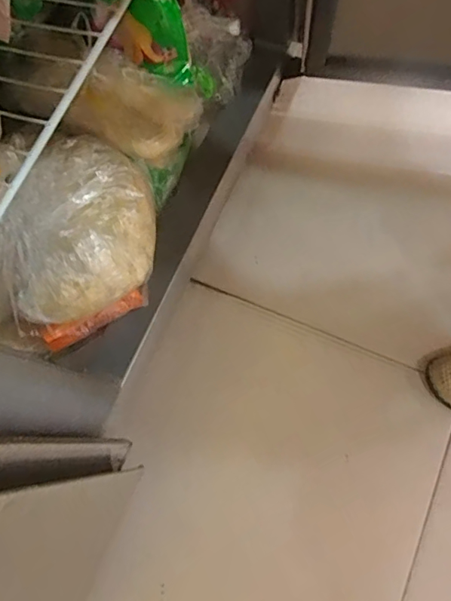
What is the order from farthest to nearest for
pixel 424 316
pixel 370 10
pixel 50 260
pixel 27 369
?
pixel 424 316 > pixel 370 10 > pixel 50 260 > pixel 27 369

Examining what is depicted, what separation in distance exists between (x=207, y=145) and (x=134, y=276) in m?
0.23

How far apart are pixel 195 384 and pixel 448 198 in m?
0.54

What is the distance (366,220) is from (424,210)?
0.10m

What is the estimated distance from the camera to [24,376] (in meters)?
0.35

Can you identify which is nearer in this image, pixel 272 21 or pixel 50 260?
pixel 50 260

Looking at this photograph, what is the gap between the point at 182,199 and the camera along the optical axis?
2.085ft

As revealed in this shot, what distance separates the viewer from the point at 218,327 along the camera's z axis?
0.85m

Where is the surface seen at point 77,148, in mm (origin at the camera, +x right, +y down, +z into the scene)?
(-167, -172, 530)

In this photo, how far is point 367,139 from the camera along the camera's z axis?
2.689ft

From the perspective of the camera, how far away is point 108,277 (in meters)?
0.50

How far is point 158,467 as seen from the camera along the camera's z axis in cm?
75.8

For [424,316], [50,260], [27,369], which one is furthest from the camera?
[424,316]

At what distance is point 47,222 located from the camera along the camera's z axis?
0.49 m

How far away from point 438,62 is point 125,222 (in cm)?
50.3

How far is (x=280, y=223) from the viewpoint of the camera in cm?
79.4

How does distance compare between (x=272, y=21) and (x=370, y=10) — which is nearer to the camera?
(x=370, y=10)

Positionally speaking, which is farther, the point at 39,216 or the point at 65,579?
the point at 65,579

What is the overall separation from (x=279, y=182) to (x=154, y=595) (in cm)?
65.8

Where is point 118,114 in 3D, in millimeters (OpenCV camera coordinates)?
(-128, -222, 558)

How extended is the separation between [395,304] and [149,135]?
45.9cm

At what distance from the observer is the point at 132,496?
736 millimetres

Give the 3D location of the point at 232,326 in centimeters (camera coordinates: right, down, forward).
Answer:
(1.3, 4.7, 85.1)
